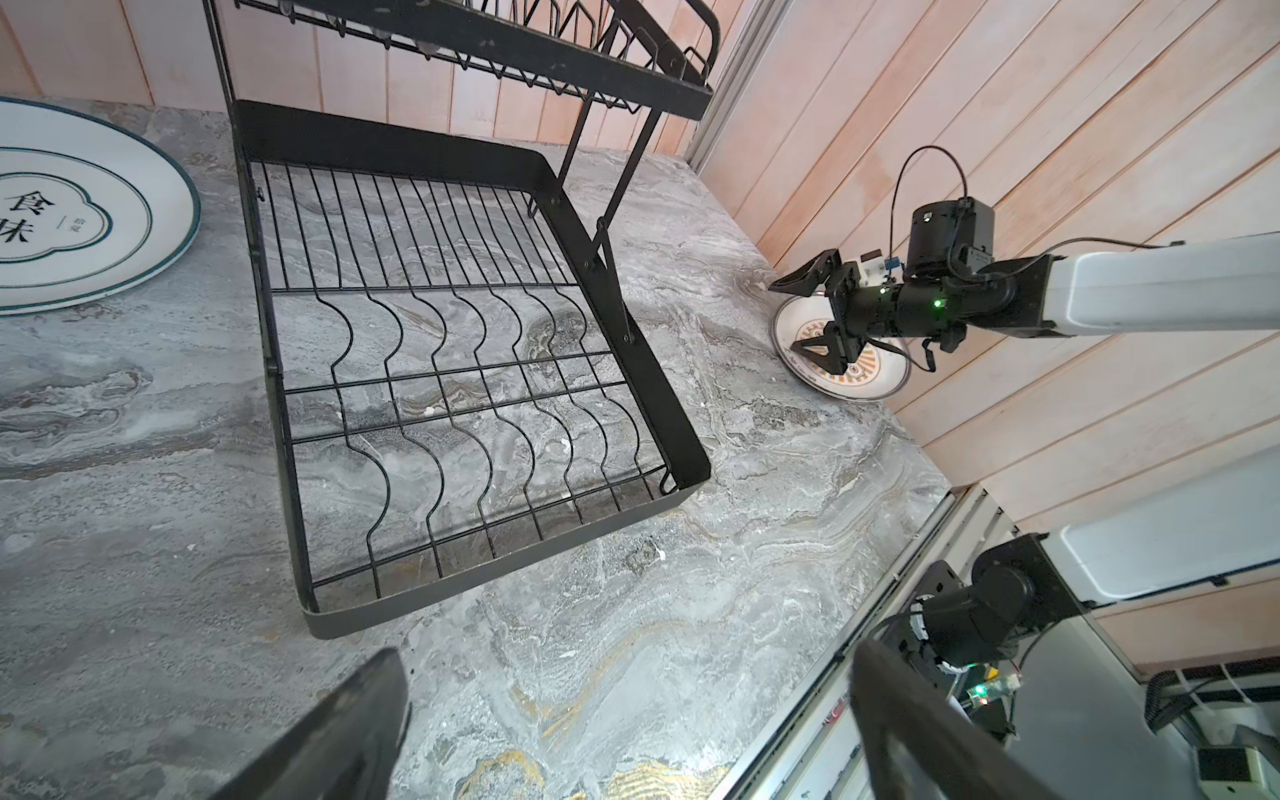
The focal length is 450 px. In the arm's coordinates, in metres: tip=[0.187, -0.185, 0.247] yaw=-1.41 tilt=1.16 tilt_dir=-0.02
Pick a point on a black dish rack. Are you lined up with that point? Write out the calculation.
Black dish rack: pixel (482, 426)
Where the gripper would land if lowered vertically: (467, 749)
Gap right in the image ≈ -0.030 m (measured parallel to the ground, though from here the point appears right of the landing spot)
Gap up in the image ≈ 0.210 m
Image right, in the arm's axes = (cos(yaw), sin(yaw)) = (cos(-1.41), sin(-1.41)) = (0.160, -0.987)
Image up, in the arm's axes = (-sin(yaw), cos(yaw)) = (0.987, 0.160)
Move = gap right × image right + gap up × image up = -0.030 × (0.160, -0.987) + 0.210 × (0.987, 0.160) = (0.202, 0.063) m
Goal = tip + move = (0.187, -0.185) + (0.202, 0.063) = (0.389, -0.122) m
Distance to move = √(0.202² + 0.063²) = 0.212 m
Lined up (within 0.02 m)? 0.212 ≥ 0.02, so no
